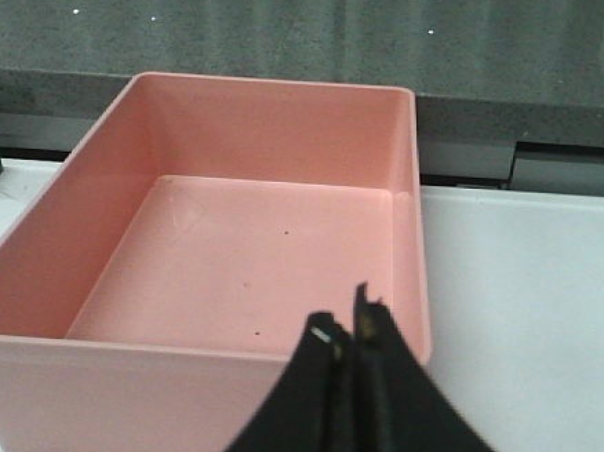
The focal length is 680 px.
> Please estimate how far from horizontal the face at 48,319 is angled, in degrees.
87
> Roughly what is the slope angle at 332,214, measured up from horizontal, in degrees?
1
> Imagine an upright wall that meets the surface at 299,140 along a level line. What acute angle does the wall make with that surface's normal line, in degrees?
90
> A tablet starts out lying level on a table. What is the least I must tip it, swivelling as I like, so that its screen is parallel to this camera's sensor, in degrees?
54
